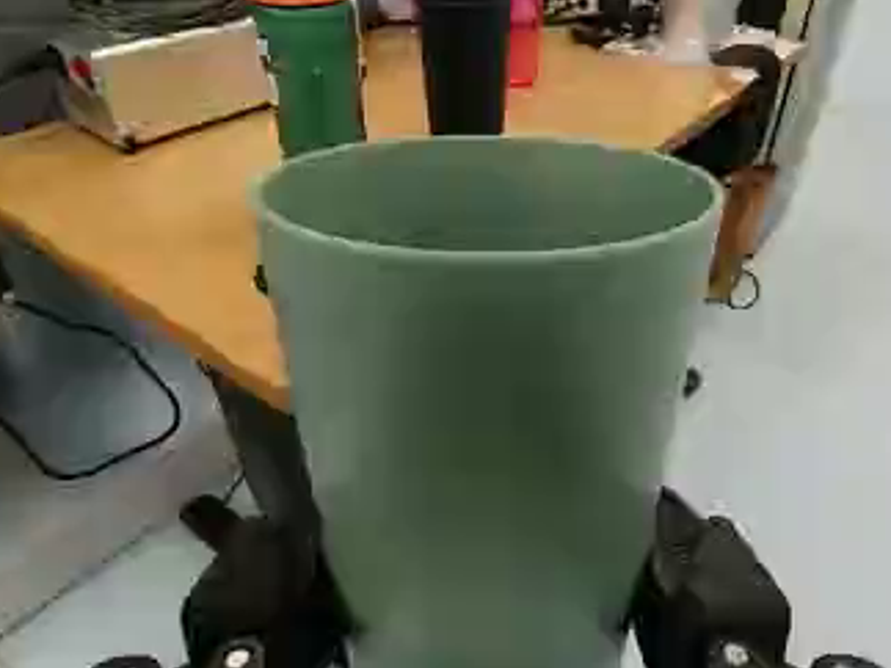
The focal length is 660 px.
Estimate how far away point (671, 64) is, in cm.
93.5
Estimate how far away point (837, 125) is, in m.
2.568
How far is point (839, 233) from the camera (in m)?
1.901
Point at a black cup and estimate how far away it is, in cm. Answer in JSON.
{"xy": [462, 17], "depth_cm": 54.2}
